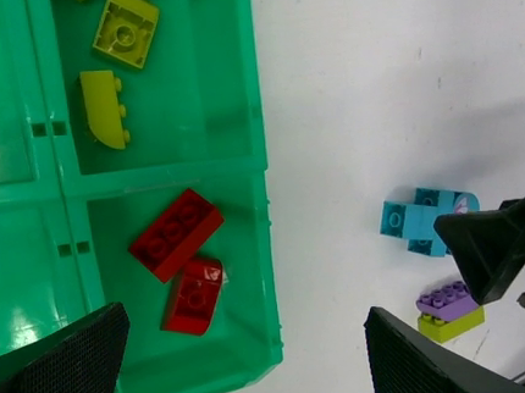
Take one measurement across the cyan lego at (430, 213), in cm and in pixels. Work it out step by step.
True size ≈ 6.2 cm
Edge pixels: (425, 254), (433, 189)
Size in pixels = √((433 - 425)² + (254 - 189)²) = 65 px
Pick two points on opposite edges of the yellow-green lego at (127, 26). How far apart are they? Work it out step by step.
True size ≈ 3.2 cm
Edge pixels: (102, 18), (152, 35)
Size in pixels = √((152 - 102)² + (35 - 18)²) = 53 px
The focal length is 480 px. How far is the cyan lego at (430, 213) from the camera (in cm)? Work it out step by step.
Distance = focal length · true size / size in pixels = 480 · 6.2 / 65 = 45.8 cm
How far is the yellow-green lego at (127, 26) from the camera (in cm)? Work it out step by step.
Distance = focal length · true size / size in pixels = 480 · 3.2 / 53 = 29.0 cm
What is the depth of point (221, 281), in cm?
36.4
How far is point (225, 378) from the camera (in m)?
0.36
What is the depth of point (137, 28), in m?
0.31
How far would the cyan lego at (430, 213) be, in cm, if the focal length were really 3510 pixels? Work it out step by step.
Distance = focal length · true size / size in pixels = 3510 · 6.2 / 65 = 334.8 cm
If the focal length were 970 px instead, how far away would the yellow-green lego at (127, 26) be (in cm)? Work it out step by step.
Distance = focal length · true size / size in pixels = 970 · 3.2 / 53 = 58.6 cm
